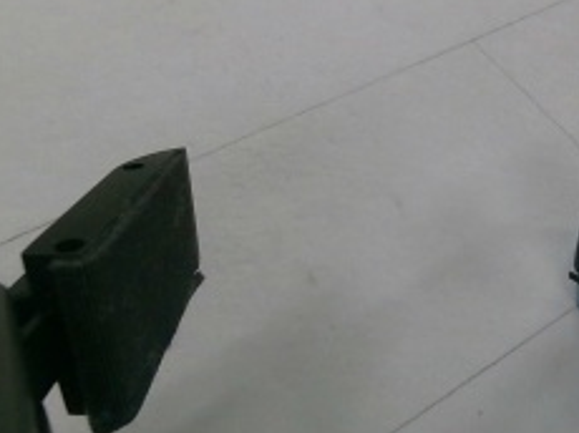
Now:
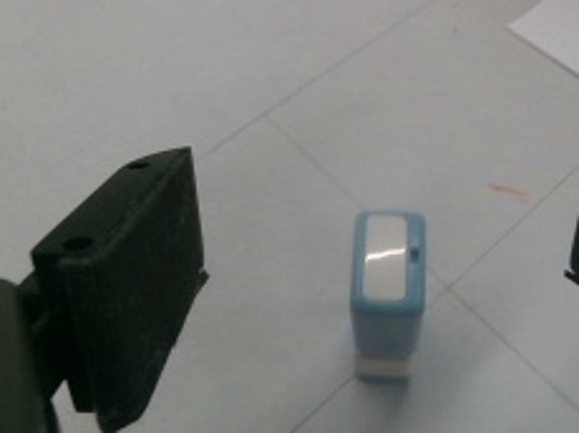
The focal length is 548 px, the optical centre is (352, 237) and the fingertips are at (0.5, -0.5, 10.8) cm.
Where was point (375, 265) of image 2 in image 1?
out of view
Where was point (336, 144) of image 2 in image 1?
[548, 80]
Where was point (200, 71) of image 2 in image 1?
out of view
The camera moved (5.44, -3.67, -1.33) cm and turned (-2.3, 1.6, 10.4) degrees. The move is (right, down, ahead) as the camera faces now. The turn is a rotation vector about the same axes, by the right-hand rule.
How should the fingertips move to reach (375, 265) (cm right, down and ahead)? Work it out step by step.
Same point in image 1: out of view, so can't triangulate
Estimated depth ≈ 10.5 cm
Right of the camera = (x - centre x) * depth / focal length = (375 - 352) * 10.5 / 548 = 0.4 cm
Down from the camera = (y - centre y) * depth / focal length = (265 - 237) * 10.5 / 548 = 0.5 cm
From the fingertips = (right, down, depth) - fingertips = (0.4, 0.5, 10.5) - (0.5, -0.5, 10.8) = (-0.1, 1.0, -0.3) cm
Would closing now pinch that exact spot? yes
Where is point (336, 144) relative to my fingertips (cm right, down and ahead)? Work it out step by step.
Same point in image 1: (548, 80)
Lens distortion: small
Without the rotation = (548, 80) rotated by (2.3, -1.6, -10.4) degrees = (500, 26)
Parallax in x = 500 - 336 = 164 px
Pixels from centre = 500 - 352 = 148 px
Depth = (focal length * move right - pixels from centre * move ahead) / parallax = (548 * 5.44 - 148 * (-1.33)) / 164 = (2981.12 - (-196.84)) / 164 = 3177.96 / 164 = 19.4 cm
Right of the camera = (x - centre x) * depth / focal length = (336 - 352) * 19.4 / 548 = -0.6 cm
Down from the camera = (y - centre y) * depth / focal length = (144 - 237) * 19.4 / 548 = -3.3 cm
From the fingertips = (right, down, depth) - fingertips = (-0.6, -3.3, 19.4) - (0.5, -0.5, 10.8) = (-1.1, -2.8, 8.6) cm
Would closing now pinch that exact spot? no
